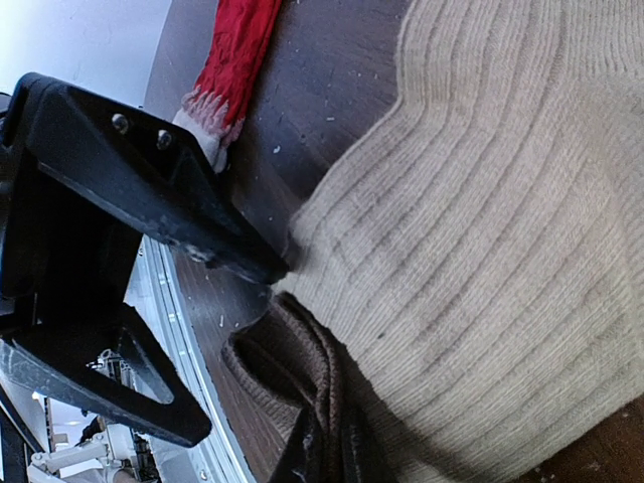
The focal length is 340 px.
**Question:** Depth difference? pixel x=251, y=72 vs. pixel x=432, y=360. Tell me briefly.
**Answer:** From the camera, pixel x=251, y=72 is more distant than pixel x=432, y=360 by 79 mm.

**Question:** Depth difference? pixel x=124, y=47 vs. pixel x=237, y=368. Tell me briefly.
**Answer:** From the camera, pixel x=124, y=47 is more distant than pixel x=237, y=368 by 339 mm.

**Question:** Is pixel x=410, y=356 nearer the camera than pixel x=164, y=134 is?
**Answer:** Yes.

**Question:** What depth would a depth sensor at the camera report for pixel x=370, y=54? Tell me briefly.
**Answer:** The distance between the lens and pixel x=370, y=54 is 92 mm.

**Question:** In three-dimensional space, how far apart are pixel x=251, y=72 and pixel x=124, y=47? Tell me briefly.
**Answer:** Pixel x=251, y=72 and pixel x=124, y=47 sit about 505 mm from each other.

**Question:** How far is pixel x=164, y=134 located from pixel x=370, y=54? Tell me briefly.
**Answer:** The segment joining pixel x=164, y=134 and pixel x=370, y=54 has a length of 75 mm.

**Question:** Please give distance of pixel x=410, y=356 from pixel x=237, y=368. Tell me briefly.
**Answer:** The 3D distance between pixel x=410, y=356 and pixel x=237, y=368 comes to 70 mm.

